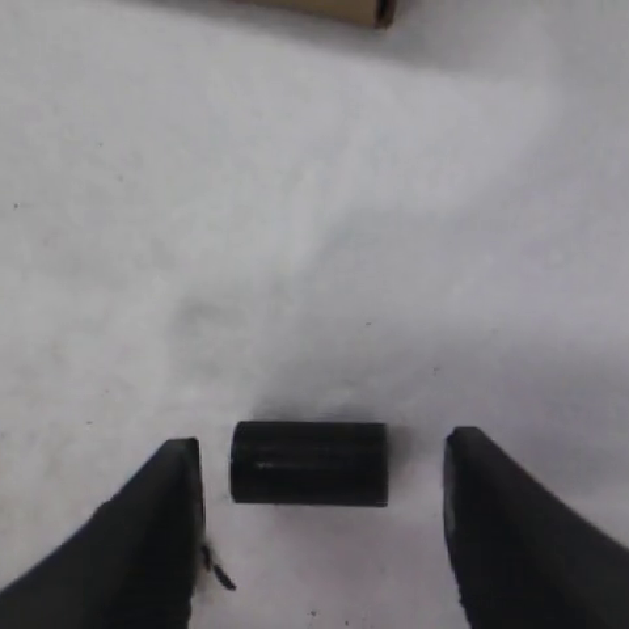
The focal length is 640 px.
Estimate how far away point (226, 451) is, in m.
0.149
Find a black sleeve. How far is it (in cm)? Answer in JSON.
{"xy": [309, 461], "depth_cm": 13.7}
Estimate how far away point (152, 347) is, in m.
0.147
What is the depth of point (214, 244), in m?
0.145
